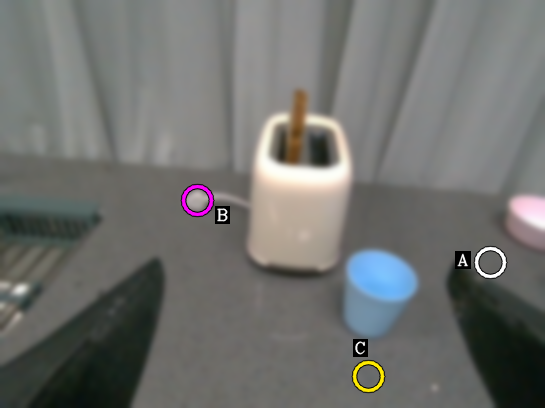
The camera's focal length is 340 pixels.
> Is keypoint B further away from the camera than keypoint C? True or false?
True.
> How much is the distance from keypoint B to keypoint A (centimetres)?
49.7 centimetres.
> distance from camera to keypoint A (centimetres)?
54.0 centimetres.
